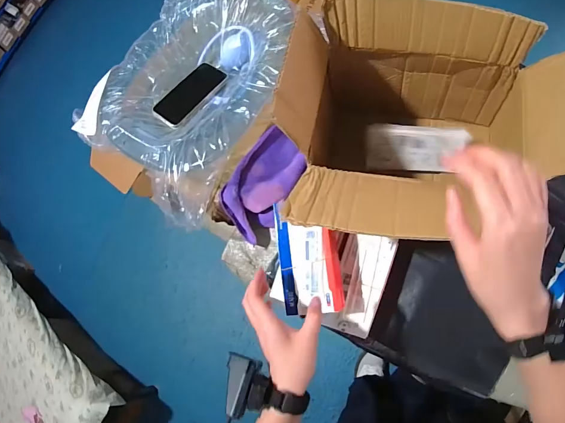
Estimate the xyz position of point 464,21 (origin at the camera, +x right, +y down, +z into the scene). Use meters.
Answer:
(0.209, -0.218, 0.346)

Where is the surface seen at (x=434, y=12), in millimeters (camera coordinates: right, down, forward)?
(171, -226, 349)

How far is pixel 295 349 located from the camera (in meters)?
0.381

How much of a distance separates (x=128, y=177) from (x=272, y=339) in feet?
2.235

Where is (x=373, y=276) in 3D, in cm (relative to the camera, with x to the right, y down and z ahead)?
(12.6, 9.5, 50.8)

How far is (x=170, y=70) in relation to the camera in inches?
26.34

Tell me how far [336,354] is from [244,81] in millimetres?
1029

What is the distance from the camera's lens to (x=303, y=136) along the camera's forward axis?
402 mm

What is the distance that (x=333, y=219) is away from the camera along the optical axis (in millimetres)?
353

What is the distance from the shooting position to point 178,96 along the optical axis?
66.9 cm

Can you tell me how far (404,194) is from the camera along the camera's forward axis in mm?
373

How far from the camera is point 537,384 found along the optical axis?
0.764 feet

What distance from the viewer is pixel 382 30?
0.396 metres

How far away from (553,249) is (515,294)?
410 millimetres

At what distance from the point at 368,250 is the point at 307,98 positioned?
23.9 centimetres

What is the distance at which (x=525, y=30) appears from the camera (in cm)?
31.7

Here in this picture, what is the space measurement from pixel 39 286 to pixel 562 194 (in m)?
1.881
